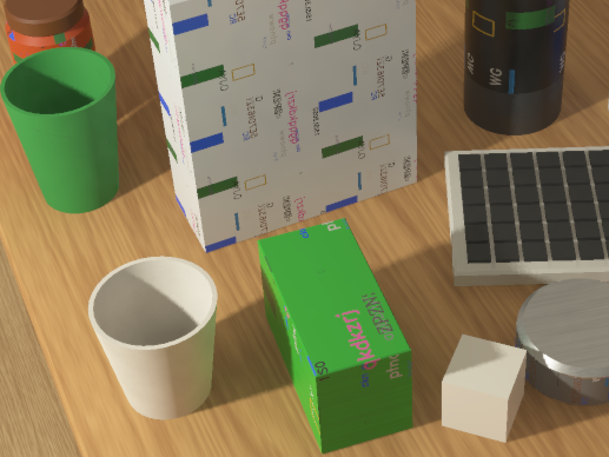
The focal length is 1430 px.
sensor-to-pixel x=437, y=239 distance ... 101 centimeters.
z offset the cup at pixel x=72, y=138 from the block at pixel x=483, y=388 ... 14 centimeters.
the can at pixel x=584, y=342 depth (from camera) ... 88 centimeters.
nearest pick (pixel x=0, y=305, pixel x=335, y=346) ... Pixel x=335, y=346.
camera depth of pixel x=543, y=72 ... 105 centimeters.
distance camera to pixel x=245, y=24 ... 90 centimeters.
